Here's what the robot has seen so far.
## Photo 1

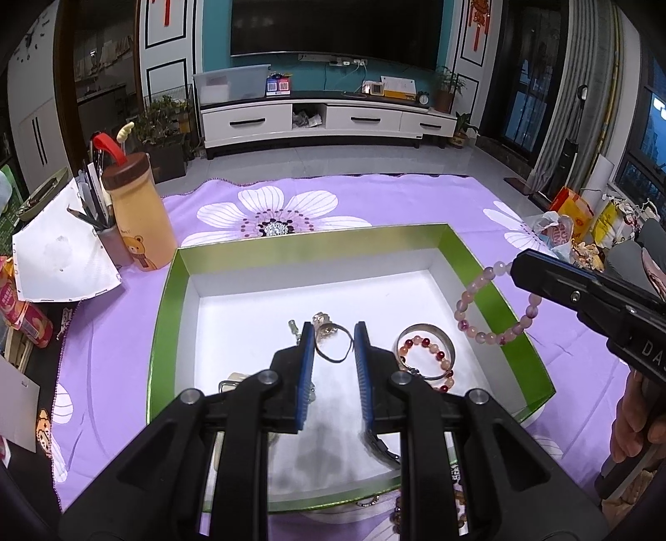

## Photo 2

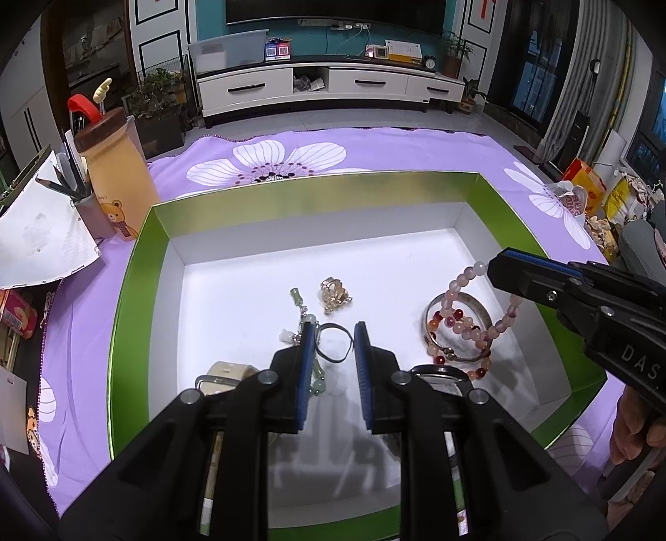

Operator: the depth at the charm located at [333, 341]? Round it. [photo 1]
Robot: approx. 0.23 meters
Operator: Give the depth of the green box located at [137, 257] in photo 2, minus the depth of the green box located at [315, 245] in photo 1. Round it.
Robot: -0.11 meters
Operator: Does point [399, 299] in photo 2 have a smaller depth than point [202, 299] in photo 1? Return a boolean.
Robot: true
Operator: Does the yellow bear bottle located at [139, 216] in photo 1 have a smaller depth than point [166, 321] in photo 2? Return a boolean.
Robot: false
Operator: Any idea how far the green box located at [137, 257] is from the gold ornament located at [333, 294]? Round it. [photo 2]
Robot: approx. 0.14 meters
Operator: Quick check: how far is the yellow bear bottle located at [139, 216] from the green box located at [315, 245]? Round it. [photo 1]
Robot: approx. 0.21 meters
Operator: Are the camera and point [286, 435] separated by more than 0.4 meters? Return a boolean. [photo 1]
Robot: false
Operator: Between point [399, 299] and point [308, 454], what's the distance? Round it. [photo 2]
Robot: approx. 0.13 meters
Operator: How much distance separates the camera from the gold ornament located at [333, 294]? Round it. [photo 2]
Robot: approx. 0.18 meters
